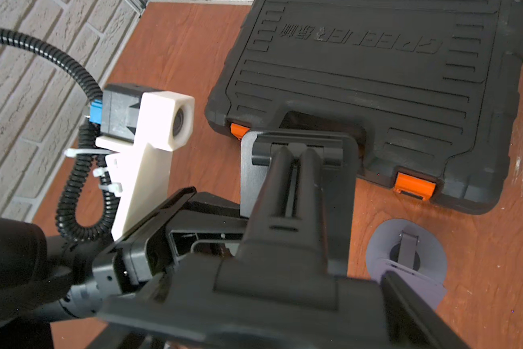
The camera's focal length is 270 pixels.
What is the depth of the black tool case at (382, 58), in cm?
33.7
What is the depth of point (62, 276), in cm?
15.5
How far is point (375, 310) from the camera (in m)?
0.061
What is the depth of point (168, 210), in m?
0.186
